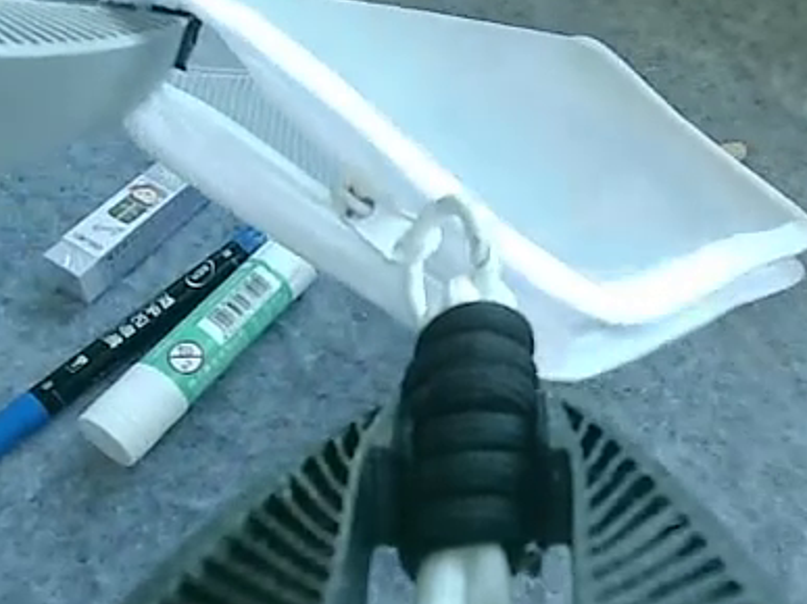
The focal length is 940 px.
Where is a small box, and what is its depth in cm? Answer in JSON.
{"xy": [126, 225], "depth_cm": 30.7}
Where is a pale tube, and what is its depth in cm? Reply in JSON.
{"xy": [199, 344], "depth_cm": 27.6}
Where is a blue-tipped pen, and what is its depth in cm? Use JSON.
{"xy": [94, 361], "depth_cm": 27.5}
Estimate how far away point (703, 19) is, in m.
0.455
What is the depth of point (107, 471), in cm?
26.2
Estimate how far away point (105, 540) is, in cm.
24.9
